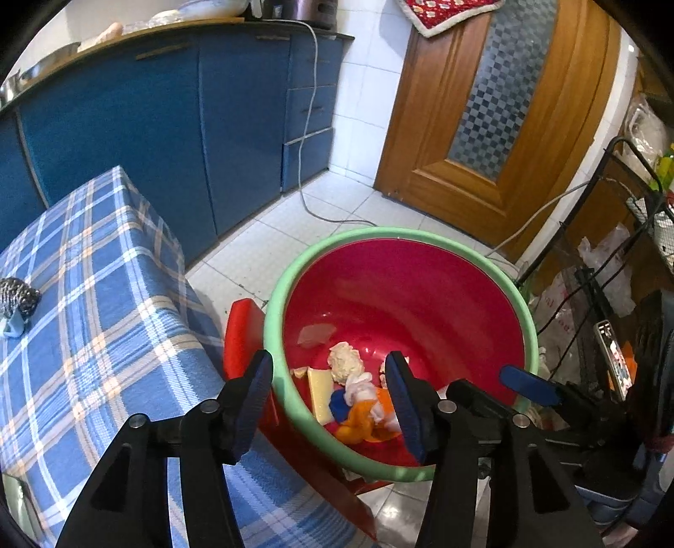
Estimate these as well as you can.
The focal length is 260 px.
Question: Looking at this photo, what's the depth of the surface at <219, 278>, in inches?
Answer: Approx. 33.4 inches

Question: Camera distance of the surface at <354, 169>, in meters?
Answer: Approx. 1.306 meters

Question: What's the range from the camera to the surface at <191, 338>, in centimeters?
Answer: Approx. 15.0 centimeters

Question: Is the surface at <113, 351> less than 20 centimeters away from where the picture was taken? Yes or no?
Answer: Yes

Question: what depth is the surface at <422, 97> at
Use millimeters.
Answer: Approx. 812 millimeters

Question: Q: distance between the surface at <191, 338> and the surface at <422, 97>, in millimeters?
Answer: Approx. 1147 millimeters

